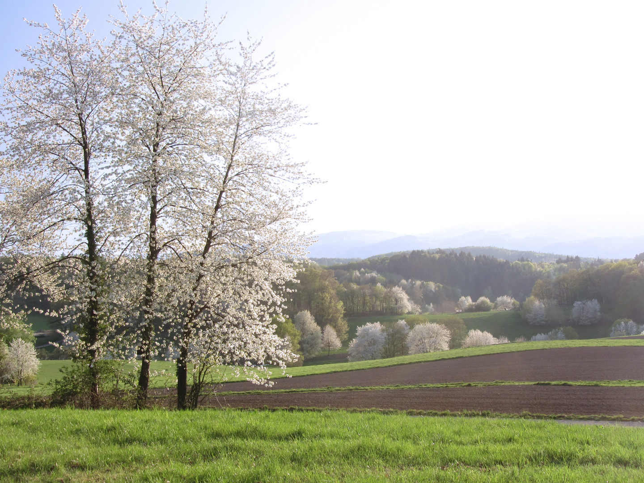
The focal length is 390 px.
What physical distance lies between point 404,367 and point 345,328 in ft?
135

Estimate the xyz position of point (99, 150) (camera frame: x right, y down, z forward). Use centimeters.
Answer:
(-669, -273, 1193)

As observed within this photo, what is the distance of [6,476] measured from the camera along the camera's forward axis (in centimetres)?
499

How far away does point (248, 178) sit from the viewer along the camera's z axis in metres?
12.5

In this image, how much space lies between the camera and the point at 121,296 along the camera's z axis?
11.2m

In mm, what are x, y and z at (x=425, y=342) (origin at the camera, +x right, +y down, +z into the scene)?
(16100, 15673, 59451)

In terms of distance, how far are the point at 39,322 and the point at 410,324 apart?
7223 cm

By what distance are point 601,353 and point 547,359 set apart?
16.6 feet

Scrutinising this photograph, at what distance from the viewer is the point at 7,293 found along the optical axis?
13.7m

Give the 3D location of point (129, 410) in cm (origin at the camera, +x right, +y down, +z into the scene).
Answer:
(-492, 432, 1007)

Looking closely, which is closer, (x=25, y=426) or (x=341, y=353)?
(x=25, y=426)

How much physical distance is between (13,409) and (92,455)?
24.1 feet

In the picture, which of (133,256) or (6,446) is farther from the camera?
(133,256)

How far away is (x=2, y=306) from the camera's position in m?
15.1

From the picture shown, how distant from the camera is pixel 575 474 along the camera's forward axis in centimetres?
472

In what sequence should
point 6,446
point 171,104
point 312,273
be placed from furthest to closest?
point 312,273 > point 171,104 > point 6,446

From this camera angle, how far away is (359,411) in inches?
598

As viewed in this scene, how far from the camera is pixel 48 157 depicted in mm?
12340

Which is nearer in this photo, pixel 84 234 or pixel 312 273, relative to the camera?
pixel 84 234

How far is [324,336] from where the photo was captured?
6777cm

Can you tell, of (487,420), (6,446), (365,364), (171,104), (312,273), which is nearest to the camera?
(6,446)

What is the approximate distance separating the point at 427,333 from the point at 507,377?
38.8 meters

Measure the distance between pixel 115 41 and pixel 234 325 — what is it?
9.44 m
